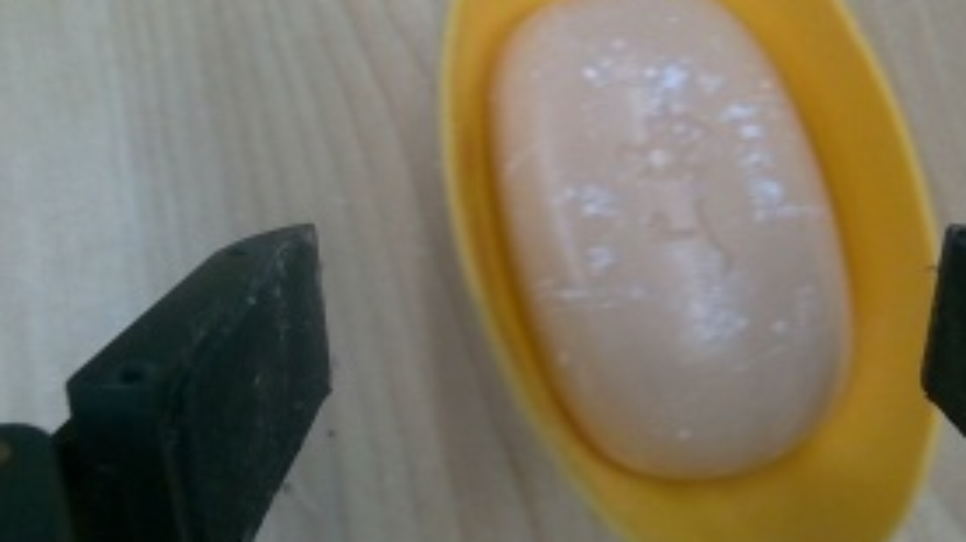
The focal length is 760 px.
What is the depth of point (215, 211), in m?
0.176
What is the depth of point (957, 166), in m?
0.184
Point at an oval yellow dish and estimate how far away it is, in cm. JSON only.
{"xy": [764, 533], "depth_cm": 12.3}
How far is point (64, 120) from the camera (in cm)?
18.0
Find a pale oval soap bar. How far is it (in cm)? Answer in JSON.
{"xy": [656, 169], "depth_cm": 13.0}
